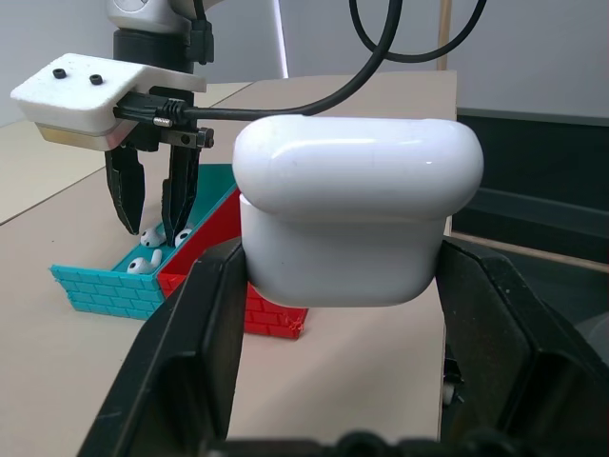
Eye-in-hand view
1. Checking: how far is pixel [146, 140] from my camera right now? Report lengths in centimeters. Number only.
21.6
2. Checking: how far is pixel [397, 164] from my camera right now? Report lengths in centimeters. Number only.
6.9
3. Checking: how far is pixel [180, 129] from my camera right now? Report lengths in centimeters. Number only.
20.4
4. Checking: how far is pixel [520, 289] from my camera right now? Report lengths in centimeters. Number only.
6.9
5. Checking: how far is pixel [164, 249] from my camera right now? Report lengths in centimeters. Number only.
26.6
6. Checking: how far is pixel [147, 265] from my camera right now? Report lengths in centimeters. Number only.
24.1
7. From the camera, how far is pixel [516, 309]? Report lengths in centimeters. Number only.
6.4
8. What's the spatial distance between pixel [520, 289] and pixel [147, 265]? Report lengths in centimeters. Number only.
22.3
